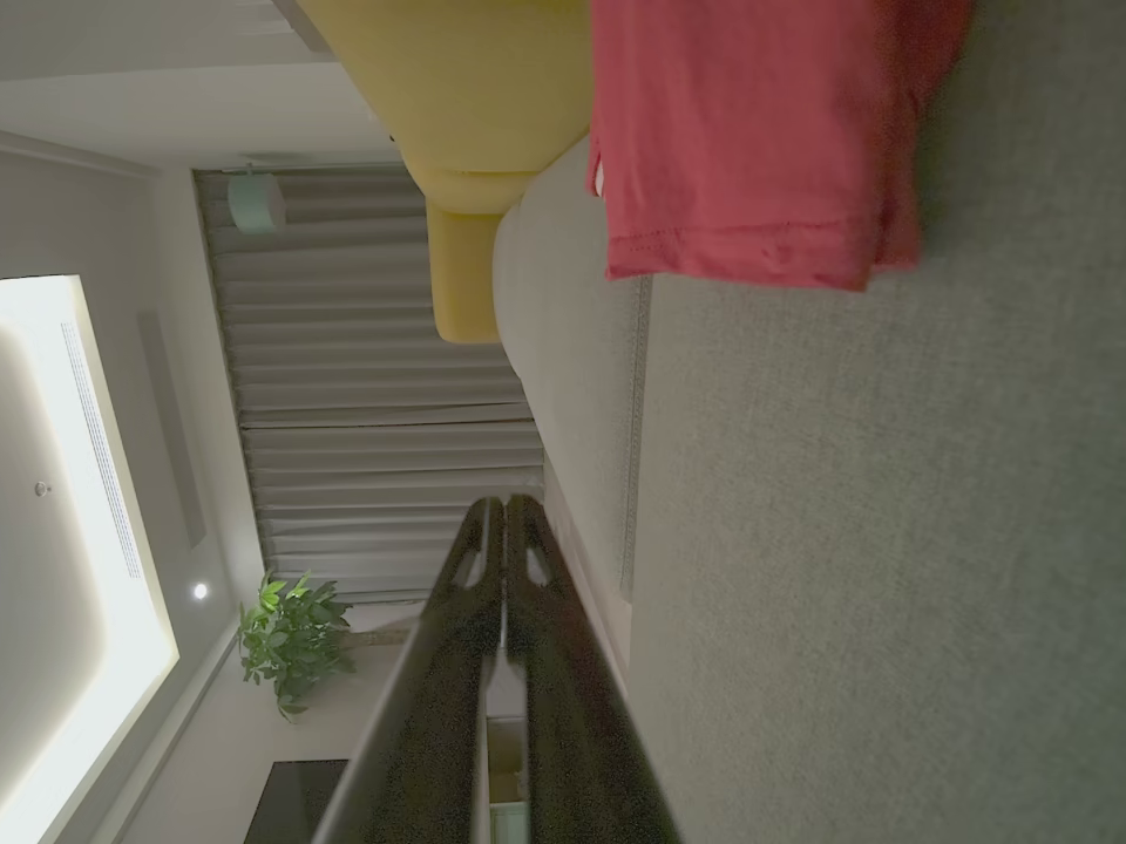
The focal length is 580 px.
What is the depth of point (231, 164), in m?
3.166
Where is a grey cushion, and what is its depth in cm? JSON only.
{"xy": [574, 318], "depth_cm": 66.9}
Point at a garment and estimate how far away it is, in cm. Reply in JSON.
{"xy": [761, 97], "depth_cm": 14.3}
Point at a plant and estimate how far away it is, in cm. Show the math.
Pixel: (292, 628)
Endpoints: (239, 651), (342, 639)
Apparent size = sqrt((342 - 239)^2 + (651 - 639)^2) = 104 px
Physical size: about 59.3 cm
Depth = focal length * physical size / apparent size = 580 * 59.3 / 104 = 330.7 cm
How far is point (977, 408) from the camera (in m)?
0.126
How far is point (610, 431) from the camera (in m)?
0.611
